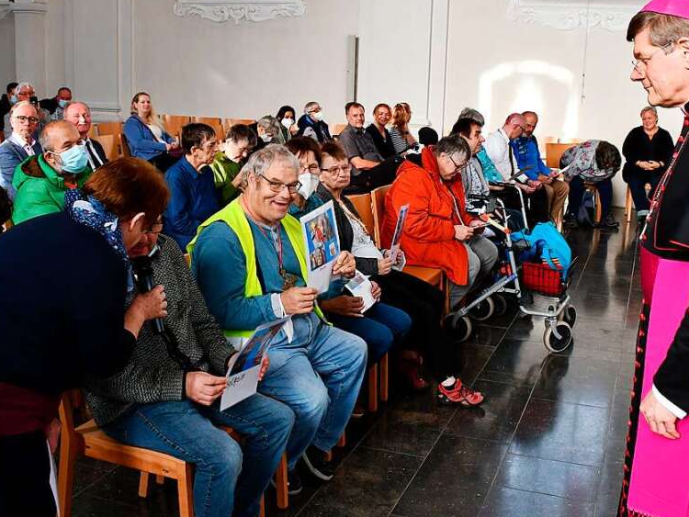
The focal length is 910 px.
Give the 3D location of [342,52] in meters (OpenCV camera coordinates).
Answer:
(-0.03, -2.92, 12.75)

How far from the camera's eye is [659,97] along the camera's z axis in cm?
221

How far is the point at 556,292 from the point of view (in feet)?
18.7

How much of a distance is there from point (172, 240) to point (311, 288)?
2.37ft

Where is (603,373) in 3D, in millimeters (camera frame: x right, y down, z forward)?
(1511, 670, 5323)

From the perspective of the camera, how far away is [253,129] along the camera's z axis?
656 cm

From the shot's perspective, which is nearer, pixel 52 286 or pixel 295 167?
pixel 52 286

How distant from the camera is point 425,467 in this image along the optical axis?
13.0ft

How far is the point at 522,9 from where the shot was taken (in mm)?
11783

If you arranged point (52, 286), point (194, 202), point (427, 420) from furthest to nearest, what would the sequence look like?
point (194, 202), point (427, 420), point (52, 286)

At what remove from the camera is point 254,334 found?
2.81 meters

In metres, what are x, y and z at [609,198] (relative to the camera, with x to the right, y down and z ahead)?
(3.16, -0.71, 10.79)

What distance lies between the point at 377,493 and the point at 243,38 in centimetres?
1067

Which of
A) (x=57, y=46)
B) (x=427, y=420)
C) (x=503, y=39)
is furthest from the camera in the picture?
(x=57, y=46)

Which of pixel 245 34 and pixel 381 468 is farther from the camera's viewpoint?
pixel 245 34

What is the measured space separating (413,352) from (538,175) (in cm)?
509

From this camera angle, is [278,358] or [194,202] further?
[194,202]

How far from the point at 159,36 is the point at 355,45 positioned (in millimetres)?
3287

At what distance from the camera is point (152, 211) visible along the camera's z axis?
2.39m

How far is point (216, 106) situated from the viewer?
45.1ft

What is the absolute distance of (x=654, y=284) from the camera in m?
2.25

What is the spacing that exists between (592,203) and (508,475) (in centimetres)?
730

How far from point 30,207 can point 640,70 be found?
2958 mm
